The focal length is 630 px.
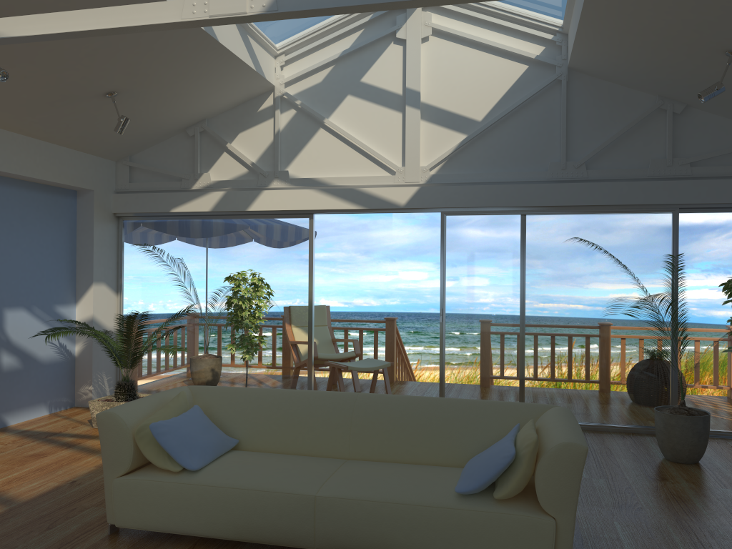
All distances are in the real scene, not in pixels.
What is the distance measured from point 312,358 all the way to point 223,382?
1.01m

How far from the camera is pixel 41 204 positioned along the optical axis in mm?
5978

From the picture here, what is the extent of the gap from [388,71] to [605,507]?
4.27 m

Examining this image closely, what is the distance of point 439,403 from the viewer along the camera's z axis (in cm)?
362

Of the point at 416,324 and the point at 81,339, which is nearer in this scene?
the point at 81,339

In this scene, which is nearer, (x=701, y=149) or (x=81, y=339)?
(x=701, y=149)

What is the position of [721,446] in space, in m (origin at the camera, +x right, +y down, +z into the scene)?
(2.89, 1.40, 5.14)

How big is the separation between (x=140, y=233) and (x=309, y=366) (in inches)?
92.1

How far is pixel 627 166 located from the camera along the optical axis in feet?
18.5

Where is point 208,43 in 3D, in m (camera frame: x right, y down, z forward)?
(-1.27, -1.87, 5.11)

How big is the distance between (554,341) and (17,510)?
4323mm

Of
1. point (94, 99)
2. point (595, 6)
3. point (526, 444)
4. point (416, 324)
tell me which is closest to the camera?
point (526, 444)

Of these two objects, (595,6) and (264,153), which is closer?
(595,6)

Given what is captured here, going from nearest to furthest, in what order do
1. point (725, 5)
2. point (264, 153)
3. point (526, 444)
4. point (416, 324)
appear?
point (526, 444), point (725, 5), point (264, 153), point (416, 324)

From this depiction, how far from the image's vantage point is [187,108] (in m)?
6.13

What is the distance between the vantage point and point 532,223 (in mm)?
5781

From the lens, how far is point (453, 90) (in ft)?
19.6

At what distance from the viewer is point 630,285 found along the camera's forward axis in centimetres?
559

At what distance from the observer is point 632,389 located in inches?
220

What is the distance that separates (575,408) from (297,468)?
10.8ft

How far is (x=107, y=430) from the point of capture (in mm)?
3260

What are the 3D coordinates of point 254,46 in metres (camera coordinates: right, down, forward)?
(-1.03, -2.11, 5.85)

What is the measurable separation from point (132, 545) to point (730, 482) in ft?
12.4
